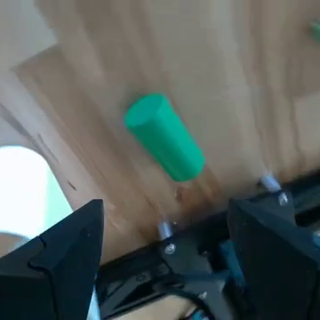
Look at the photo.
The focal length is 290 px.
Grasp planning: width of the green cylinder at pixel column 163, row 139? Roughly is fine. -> 3 cm.
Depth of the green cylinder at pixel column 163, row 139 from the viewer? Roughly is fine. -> 19 cm.
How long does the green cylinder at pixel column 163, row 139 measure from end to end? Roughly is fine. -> 7 cm.
